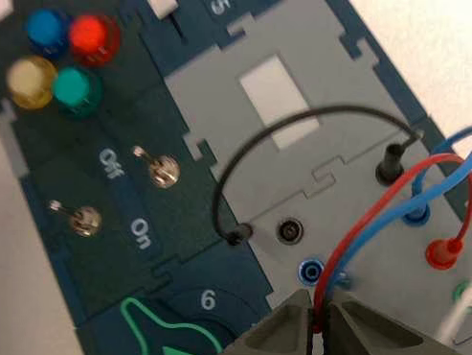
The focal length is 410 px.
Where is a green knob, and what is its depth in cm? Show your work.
Location: (76, 89)
Opposite edges: (54, 80), (99, 102)
Size in pixels = √((99 - 54)² + (102 - 80)²) = 50 px
Real size ≈ 2.8 cm
Distance = focal length · real size / size in pixels = 410 · 2.8 / 50 = 23.0 cm
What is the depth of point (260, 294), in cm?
19.8
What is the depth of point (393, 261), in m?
0.187
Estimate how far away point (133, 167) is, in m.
0.223
